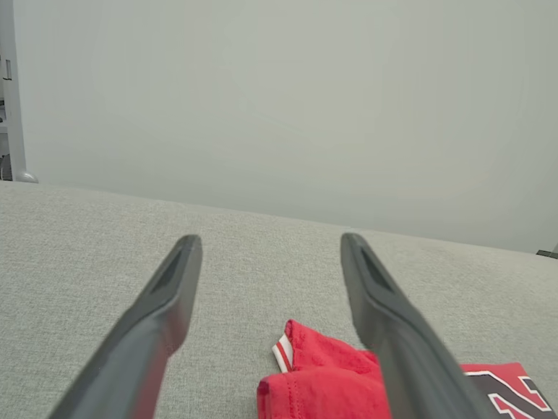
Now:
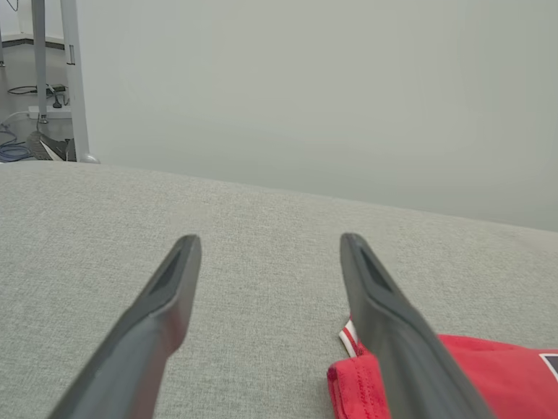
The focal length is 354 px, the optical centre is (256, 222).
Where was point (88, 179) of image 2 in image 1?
[17, 199]
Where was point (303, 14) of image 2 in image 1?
[245, 40]
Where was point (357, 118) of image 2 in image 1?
[299, 139]
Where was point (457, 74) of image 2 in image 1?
[389, 100]
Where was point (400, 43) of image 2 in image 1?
[336, 70]
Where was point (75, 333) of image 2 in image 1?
out of view
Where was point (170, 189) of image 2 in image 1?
[106, 209]
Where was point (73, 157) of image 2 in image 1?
[8, 175]
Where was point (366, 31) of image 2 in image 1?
[305, 58]
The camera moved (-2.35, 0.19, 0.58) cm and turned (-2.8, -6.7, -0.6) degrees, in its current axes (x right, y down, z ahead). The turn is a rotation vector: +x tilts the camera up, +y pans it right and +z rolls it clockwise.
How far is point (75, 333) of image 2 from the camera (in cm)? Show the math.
In image 1: out of view, so can't triangulate
Depth by eye ≈ 24.0 cm
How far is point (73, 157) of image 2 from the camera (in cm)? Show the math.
In image 1: (8, 175)
Lens distortion: small
Corrected for the turn = (8, 175) rotated by (2.8, 6.7, 0.6) degrees = (64, 159)
Shift in x = 64 − 73 = -9 px, too small to triangulate
Depth by eye ≈ 78.2 cm
